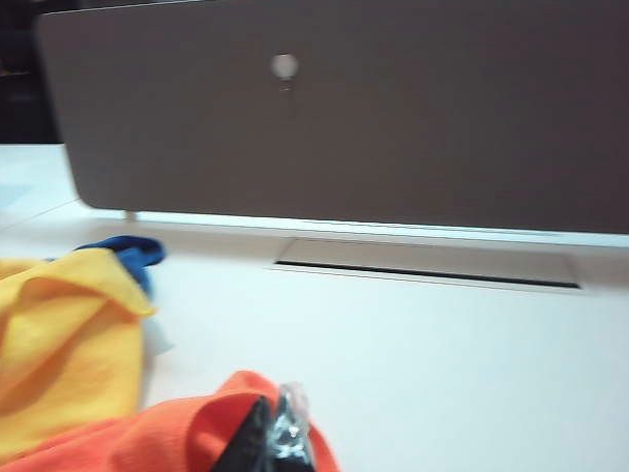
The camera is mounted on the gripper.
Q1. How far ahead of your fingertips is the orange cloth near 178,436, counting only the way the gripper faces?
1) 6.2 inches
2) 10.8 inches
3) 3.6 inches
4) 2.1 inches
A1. 3)

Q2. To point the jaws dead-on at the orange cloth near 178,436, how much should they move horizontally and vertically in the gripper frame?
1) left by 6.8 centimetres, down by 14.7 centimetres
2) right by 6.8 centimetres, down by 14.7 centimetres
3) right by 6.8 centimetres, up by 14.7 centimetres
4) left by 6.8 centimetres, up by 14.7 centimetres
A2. 1)

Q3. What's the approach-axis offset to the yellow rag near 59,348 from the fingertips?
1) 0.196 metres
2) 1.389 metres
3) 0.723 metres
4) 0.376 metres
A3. 1)

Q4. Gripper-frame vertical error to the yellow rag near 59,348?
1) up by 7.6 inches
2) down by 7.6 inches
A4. 2)

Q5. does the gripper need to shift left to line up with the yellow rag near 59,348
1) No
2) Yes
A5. 2)

